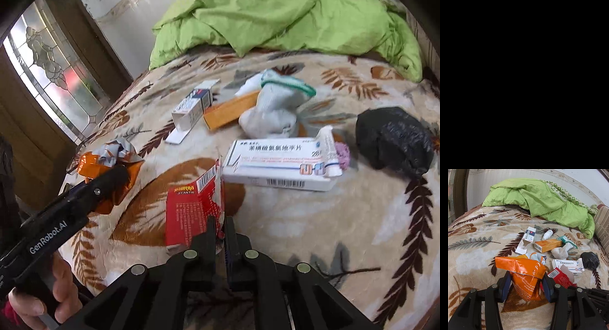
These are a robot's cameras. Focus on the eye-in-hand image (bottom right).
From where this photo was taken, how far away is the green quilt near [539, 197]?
434 millimeters
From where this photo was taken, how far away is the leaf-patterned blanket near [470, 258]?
172 millimeters
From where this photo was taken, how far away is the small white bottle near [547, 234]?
327 millimeters
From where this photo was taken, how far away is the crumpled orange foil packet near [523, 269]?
84 millimeters
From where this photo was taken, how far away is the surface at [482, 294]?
59 millimeters
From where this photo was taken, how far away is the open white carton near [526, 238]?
246 millimeters
